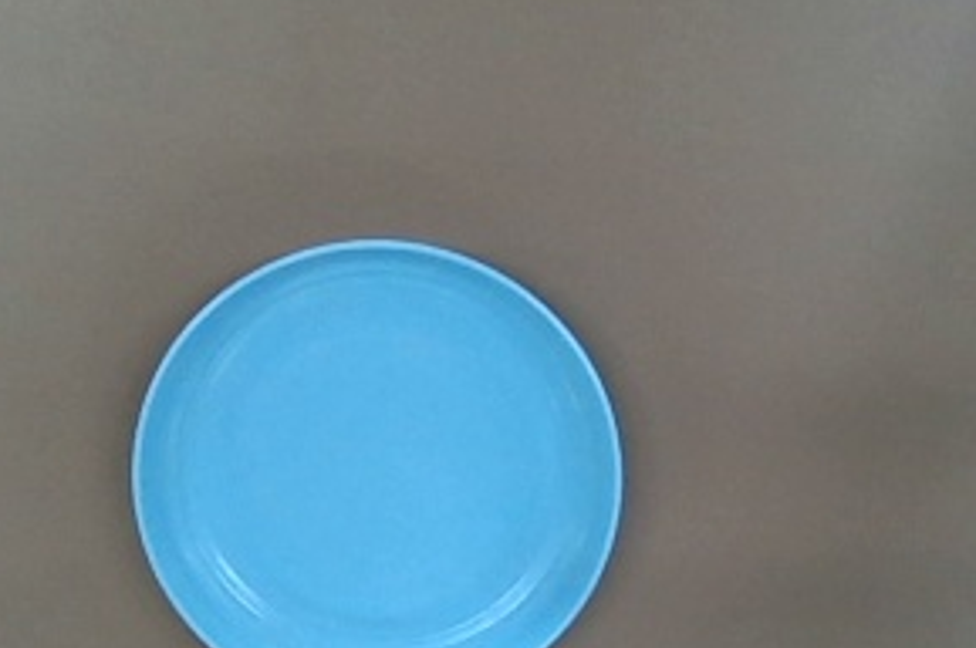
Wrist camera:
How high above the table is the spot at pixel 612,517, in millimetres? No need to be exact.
Its height is 18mm.
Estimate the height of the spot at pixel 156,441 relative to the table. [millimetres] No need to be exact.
It's 17mm up.
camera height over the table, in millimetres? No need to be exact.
It's 537mm up.
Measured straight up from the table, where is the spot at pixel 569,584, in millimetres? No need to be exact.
Its height is 15mm.
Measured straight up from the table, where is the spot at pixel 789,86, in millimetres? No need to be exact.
Its height is 0mm.
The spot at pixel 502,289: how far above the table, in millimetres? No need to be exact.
Its height is 16mm.
